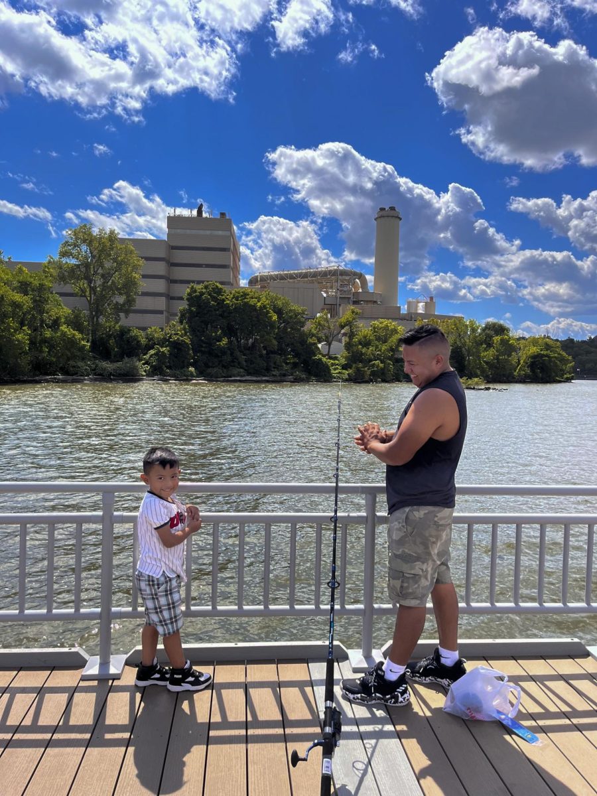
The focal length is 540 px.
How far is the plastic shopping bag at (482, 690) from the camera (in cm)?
252.1
